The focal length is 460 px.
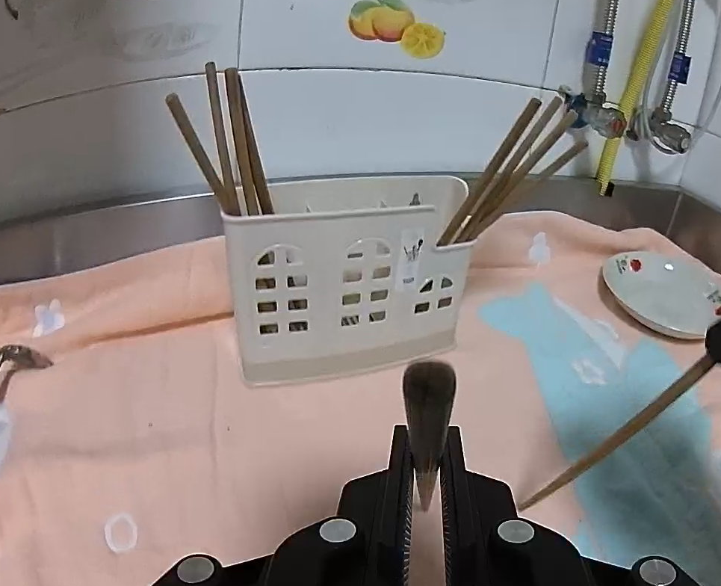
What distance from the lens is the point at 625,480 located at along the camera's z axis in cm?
27.5

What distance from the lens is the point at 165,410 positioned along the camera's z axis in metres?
0.324

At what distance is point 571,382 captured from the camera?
374 mm

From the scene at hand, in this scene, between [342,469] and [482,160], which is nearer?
[342,469]

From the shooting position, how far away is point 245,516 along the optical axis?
0.834 feet

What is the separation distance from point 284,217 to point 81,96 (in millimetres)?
251

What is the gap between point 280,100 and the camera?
0.400 meters

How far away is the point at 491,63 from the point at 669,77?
25.8 centimetres

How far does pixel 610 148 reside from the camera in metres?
0.515

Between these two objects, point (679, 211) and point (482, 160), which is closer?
point (482, 160)

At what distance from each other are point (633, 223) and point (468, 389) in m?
0.415

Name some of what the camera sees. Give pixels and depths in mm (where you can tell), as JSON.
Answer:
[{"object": "wooden chopstick", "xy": [426, 416]}, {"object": "cream utensil holder", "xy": [347, 282], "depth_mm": 329}, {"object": "peach towel", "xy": [184, 439], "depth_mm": 303}]

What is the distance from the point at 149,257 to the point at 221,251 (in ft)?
0.236

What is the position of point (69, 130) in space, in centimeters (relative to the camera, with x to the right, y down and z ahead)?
(-27.4, -15.2, 34.5)

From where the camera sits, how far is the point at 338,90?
0.410 meters

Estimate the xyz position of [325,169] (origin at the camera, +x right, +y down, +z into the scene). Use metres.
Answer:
(-0.037, -0.123, 0.449)

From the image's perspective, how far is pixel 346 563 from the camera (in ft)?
0.218

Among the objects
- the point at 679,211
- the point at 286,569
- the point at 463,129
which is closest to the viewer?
the point at 286,569
